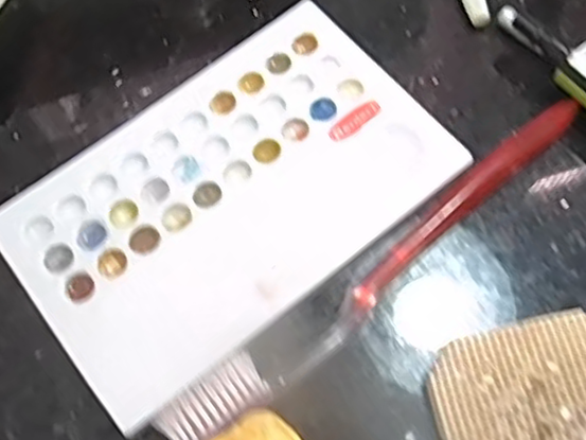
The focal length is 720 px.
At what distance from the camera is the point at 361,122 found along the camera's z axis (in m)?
0.269

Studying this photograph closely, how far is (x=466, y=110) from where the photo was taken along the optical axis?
285mm

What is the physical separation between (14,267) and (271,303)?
0.091 m

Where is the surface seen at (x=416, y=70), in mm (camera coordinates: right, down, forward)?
(50, -60, 291)

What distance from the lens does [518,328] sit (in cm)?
24.0

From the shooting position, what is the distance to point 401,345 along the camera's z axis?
0.818 feet

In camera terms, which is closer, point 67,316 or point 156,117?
point 67,316

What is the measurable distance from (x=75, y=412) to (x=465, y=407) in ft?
0.419

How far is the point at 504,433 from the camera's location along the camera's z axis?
9.01 inches

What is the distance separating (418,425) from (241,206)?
0.313ft

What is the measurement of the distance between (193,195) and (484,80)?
0.412 feet

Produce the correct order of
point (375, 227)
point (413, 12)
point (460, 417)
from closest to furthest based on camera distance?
1. point (460, 417)
2. point (375, 227)
3. point (413, 12)

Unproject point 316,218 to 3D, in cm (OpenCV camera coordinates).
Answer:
(0.8, 0.0, 25.5)

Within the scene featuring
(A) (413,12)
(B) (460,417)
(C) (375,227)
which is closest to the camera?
(B) (460,417)

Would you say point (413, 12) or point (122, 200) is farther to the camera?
point (413, 12)

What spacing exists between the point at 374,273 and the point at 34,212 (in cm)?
12.4

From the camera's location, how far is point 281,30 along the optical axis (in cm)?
28.7

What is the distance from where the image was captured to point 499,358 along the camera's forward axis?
237mm

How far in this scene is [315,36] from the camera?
11.18 inches

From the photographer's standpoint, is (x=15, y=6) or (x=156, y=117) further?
(x=15, y=6)

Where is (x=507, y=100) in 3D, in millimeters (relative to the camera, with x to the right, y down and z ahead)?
(84, -47, 285)

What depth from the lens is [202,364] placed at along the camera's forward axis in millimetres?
235
